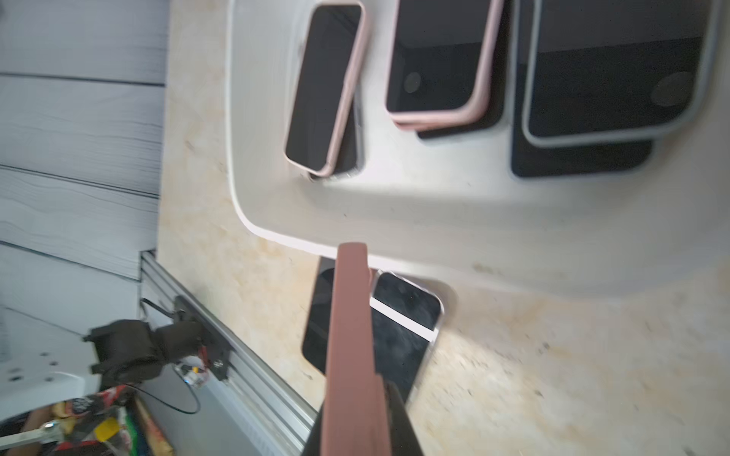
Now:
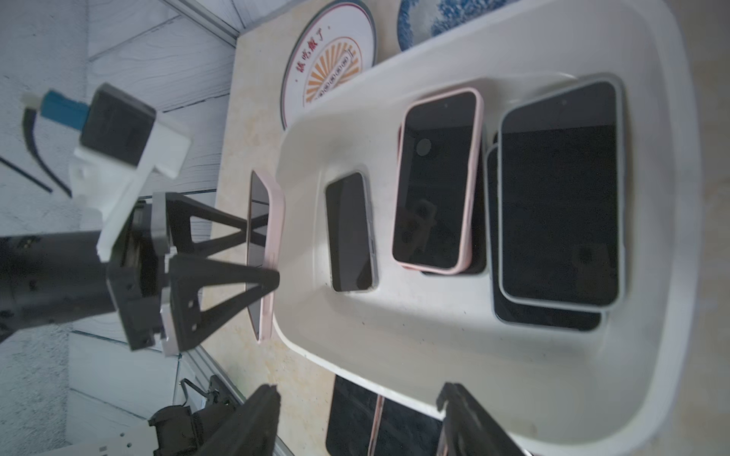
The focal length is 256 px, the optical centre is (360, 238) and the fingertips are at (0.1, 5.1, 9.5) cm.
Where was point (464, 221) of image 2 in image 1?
[487, 34]
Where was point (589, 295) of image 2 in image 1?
[646, 115]
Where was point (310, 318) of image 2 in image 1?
[281, 209]
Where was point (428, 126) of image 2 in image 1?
out of view
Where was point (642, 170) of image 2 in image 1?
out of view
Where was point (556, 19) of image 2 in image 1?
out of view
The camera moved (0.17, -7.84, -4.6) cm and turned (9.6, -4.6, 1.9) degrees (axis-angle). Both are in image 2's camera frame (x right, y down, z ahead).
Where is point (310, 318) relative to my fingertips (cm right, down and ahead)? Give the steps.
Match in image 1: (281, 209)
Lens distortion: small, but non-square pixels can throw off triangulation
Depth by eye: about 33.2 cm
Right of the camera: about -6.5 cm
Down from the camera: about 9.7 cm
From the fingertips = (right, down, depth) - fingertips = (-6.5, 9.7, 33.2) - (0.1, 5.1, 9.5) = (-6.6, 4.6, 23.7) cm
Would the fingertips close on that exact spot? no
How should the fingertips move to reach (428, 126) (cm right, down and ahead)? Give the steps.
Match in image 1: out of view, so can't triangulate
Depth by eye: about 24.2 cm
Right of the camera: about 6.4 cm
Down from the camera: about -9.8 cm
From the fingertips = (right, down, depth) - fingertips = (6.4, -9.8, 24.2) - (0.1, 5.1, 9.5) = (6.3, -14.9, 14.7) cm
Would the fingertips close on that exact spot? no
